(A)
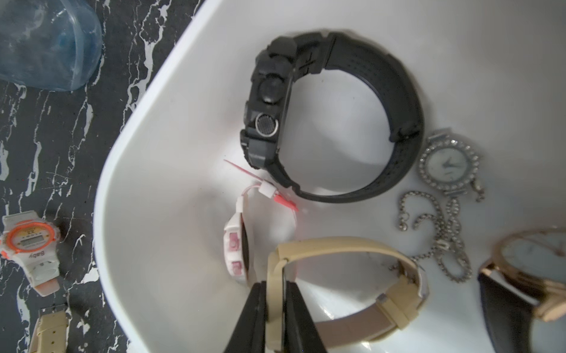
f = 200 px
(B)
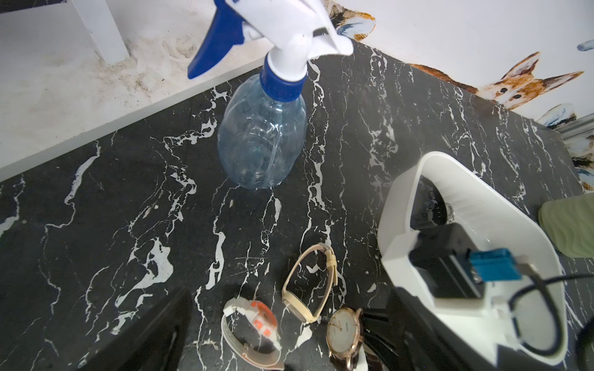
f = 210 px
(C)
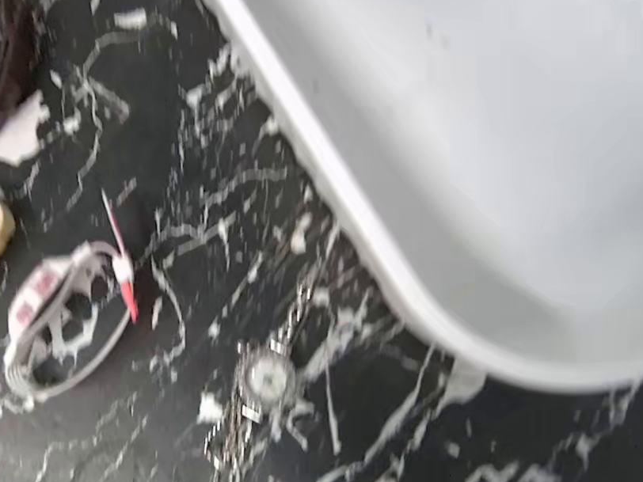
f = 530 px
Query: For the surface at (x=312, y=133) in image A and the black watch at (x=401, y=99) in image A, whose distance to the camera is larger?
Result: The surface at (x=312, y=133) in image A is further away.
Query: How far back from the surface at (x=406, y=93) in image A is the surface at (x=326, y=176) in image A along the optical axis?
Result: 24 mm, approximately.
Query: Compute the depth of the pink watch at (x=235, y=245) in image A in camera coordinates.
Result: Roughly 98 mm from the viewpoint.
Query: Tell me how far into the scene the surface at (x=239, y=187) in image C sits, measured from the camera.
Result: About 230 mm.
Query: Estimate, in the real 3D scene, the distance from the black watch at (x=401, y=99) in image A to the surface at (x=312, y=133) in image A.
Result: Straight line: 48 mm.
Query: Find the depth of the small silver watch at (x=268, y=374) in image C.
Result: Its depth is about 212 mm.
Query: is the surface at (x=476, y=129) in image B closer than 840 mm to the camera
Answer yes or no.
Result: yes
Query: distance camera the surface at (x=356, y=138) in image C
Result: It's 236 mm away.
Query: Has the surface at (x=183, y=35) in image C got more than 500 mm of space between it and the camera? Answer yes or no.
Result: no
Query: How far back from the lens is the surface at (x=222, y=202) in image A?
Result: That's 130 mm.
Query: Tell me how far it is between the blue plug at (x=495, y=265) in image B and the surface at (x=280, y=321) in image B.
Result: Roughly 183 mm.
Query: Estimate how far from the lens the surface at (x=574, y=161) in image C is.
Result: About 240 mm.
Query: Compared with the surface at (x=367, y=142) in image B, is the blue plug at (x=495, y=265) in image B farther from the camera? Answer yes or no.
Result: no
